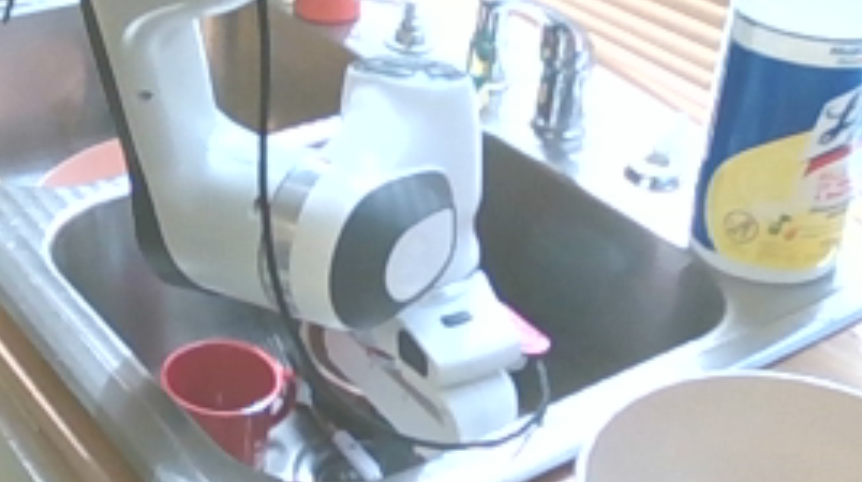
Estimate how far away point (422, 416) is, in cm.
80.8
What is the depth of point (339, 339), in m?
0.908
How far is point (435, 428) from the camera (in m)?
0.795
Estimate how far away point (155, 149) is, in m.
0.685
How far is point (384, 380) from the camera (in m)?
0.851
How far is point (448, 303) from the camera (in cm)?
77.5
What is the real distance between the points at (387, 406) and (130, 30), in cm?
34.9
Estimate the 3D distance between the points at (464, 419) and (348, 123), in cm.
19.1
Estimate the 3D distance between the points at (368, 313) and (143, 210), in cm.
14.5
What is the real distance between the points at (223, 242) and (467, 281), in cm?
16.9
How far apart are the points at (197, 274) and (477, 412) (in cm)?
18.8
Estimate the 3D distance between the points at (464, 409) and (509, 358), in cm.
4.2
